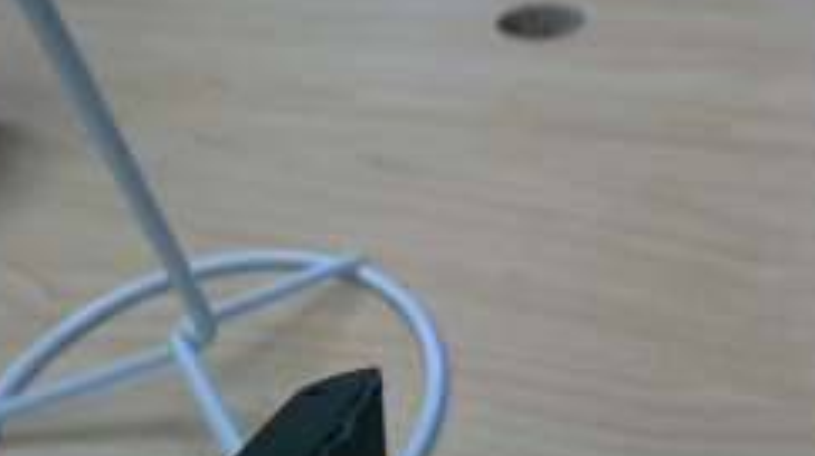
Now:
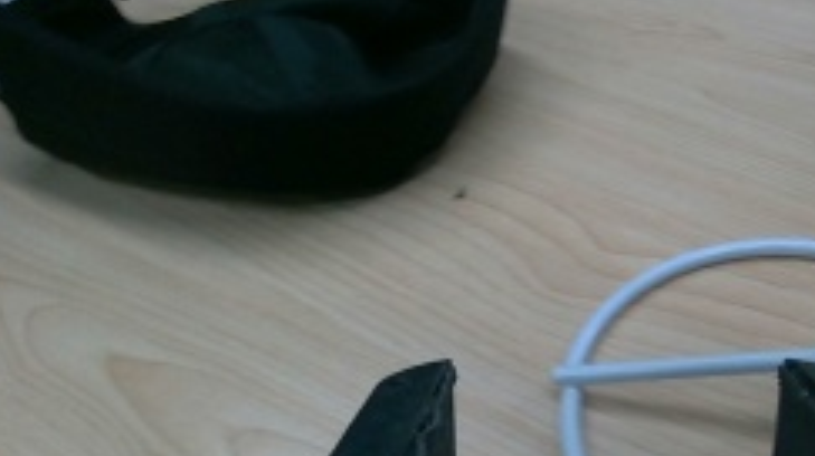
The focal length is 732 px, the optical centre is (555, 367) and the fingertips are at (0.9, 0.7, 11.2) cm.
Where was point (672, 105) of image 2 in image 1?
[160, 153]
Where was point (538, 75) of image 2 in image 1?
[33, 145]
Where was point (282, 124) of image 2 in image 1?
out of view
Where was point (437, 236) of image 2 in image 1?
out of view
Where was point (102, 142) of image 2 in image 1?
out of view
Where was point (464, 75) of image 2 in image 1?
out of view
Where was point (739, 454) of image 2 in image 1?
[137, 455]
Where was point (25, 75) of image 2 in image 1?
out of view
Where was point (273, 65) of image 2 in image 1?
out of view
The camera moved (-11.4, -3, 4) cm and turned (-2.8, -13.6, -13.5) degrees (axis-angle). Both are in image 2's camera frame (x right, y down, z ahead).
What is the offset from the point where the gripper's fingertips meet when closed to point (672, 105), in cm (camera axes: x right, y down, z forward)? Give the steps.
In image 1: (160, 153)
Lens distortion: small
Without the rotation = (160, 153) rotated by (2.8, 13.6, 13.5) degrees = (415, 72)
Disparity in x = 415 - 672 = -257 px
Pixels from centre = 415 - 555 = -140 px
Depth = (focal length · move right - pixels from centre · move ahead) / disparity = (732 · (-11.4) - (-140) · 4) / (-257) = (-8344.8 - (-560)) / (-257) = -7784.8 / (-257) = 30.3 cm
Right of the camera = (x - centre x) · depth / focal length = (672 - 555) · 30.3 / 732 = 4.8 cm
Down from the camera = (y - centre y) · depth / focal length = (105 - 367) · 30.3 / 732 = -10.8 cm
From the fingertips = (right, down, depth) - fingertips = (4.8, -10.8, 30.3) - (0.9, 0.7, 11.2) = (3.9, -11.5, 19.1) cm
Would closing now pinch that exact spot? no
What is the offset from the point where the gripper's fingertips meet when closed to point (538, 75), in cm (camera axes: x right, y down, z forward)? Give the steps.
In image 1: (33, 145)
Lens distortion: small
Without the rotation = (33, 145) rotated by (2.8, 13.6, 13.5) degrees = (313, 48)
Disparity in x = 313 - 538 = -225 px
Pixels from centre = 313 - 555 = -242 px
Depth = (focal length · move right - pixels from centre · move ahead) / disparity = (732 · (-11.4) - (-242) · 4) / (-225) = (-8344.8 - (-968)) / (-225) = -7376.8 / (-225) = 32.8 cm
Right of the camera = (x - centre x) · depth / focal length = (538 - 555) · 32.8 / 732 = -0.8 cm
Down from the camera = (y - centre y) · depth / focal length = (75 - 367) · 32.8 / 732 = -13.1 cm
From the fingertips = (right, down, depth) - fingertips = (-0.8, -13.1, 32.8) - (0.9, 0.7, 11.2) = (-1.7, -13.8, 21.6) cm
Would closing now pinch that exact spot? no
